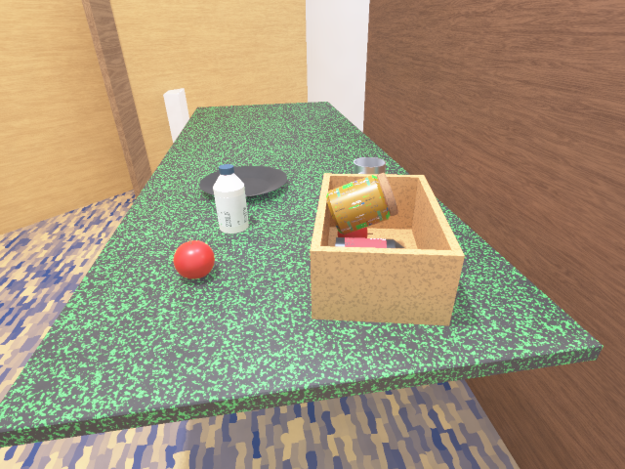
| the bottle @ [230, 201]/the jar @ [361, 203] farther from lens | the bottle |
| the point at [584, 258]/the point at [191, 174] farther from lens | the point at [191, 174] |
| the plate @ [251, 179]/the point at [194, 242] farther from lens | the plate @ [251, 179] |
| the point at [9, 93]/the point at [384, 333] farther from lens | the point at [9, 93] |
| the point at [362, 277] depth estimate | 50cm |
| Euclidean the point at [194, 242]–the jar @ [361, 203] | 29cm |
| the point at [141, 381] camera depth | 45cm |
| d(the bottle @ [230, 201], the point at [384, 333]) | 41cm |
